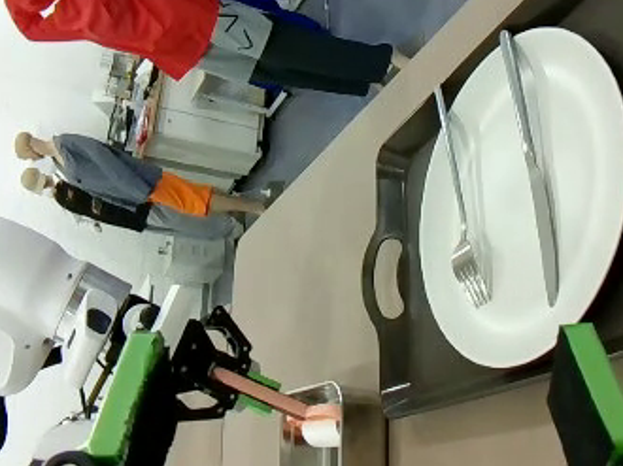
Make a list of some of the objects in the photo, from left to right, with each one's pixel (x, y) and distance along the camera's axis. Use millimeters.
1. silver fork: [465, 266], 542 mm
2. silver knife: [542, 204], 477 mm

